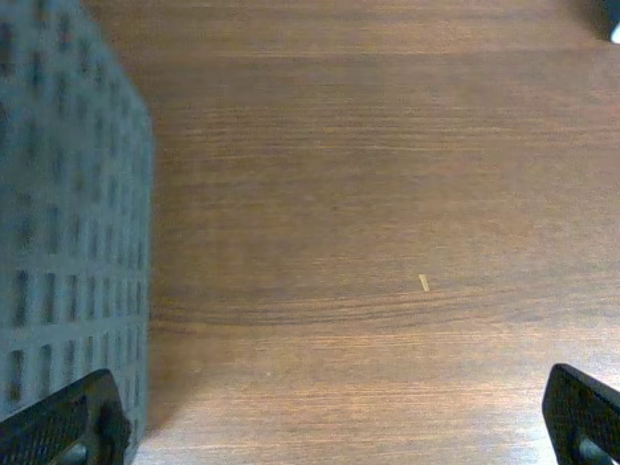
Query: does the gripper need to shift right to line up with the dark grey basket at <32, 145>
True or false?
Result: False
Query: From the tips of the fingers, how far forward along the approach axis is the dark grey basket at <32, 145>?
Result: 14 centimetres
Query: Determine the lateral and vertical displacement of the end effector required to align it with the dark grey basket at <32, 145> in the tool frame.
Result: Left by 15 centimetres; up by 2 centimetres
